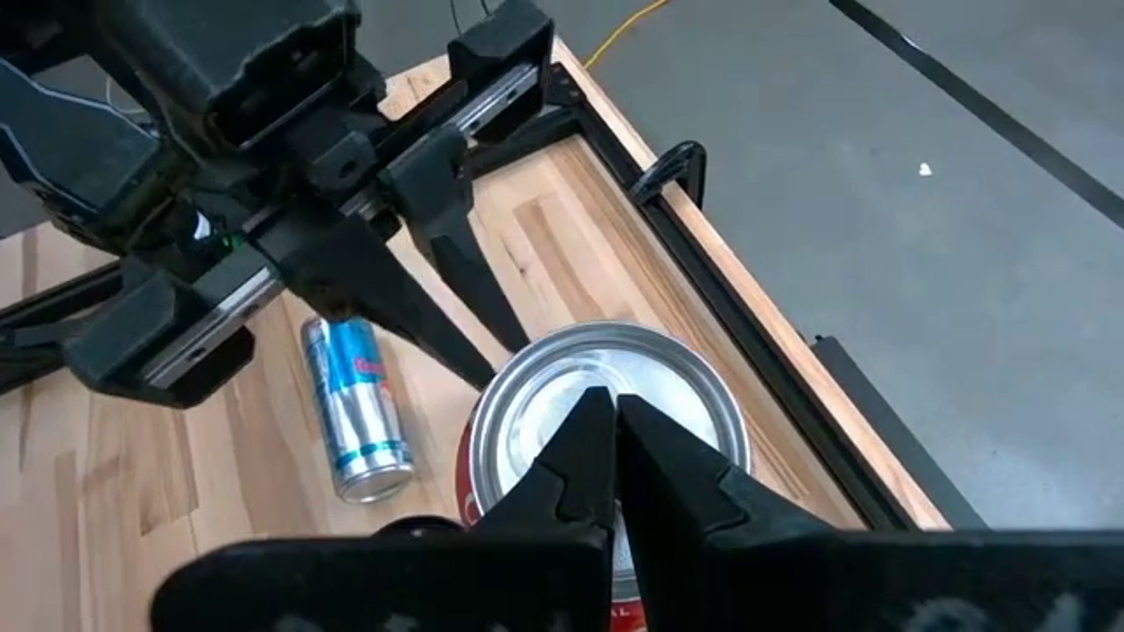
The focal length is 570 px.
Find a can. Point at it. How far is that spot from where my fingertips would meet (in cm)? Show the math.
Where the fingertips would meet: at (628, 412), depth ≈ 10.9 cm
Can: at (364, 441), depth ≈ 37.3 cm
Forward = object depth - fingertip depth = 37.3 - 10.9 = 26.4 cm
Right of the fingertips ≈ -14.8 cm
Down from the fingertips ≈ 6.4 cm
Straight-line distance = sqrt(forward^2 + right^2 + down^2) = sqrt(26.4^2 + (-14.8)^2 + 6.4^2) = 30.9 cm
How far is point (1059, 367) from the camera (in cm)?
124.7
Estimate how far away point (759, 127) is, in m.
1.660
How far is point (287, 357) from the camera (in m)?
0.464
